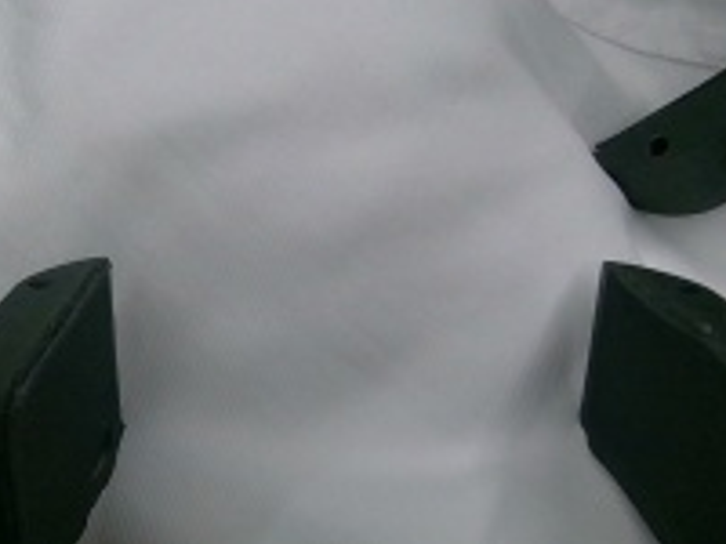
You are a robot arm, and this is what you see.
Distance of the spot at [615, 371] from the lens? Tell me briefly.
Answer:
Close to 9.7cm.
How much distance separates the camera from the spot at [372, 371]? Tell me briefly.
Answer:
10.5cm, roughly.
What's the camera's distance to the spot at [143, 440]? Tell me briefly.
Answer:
I'd estimate 9.7cm.
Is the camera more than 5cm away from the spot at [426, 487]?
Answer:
Yes
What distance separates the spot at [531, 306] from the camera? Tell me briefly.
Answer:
Roughly 11.4cm.
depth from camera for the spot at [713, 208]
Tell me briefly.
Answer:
Looks like 12.0cm.
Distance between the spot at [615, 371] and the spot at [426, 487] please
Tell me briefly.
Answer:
Roughly 2.7cm.
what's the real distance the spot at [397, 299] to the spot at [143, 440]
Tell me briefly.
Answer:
I'd say 3.9cm.
